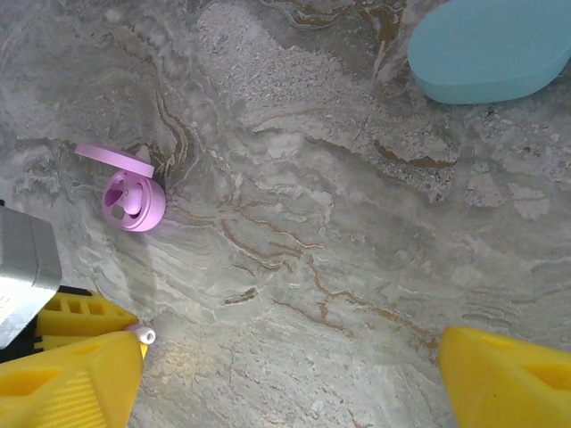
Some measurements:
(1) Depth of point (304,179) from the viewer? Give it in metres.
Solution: Approximately 0.195 metres.
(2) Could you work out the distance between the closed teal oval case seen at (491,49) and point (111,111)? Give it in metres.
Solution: Approximately 0.300 metres.
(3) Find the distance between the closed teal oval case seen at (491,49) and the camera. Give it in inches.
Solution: Approximately 5.2 inches.
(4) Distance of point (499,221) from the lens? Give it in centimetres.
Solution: Approximately 14.3 centimetres.
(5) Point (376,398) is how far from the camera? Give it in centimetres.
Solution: Approximately 15.4 centimetres.
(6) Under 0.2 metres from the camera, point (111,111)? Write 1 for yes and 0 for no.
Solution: 0
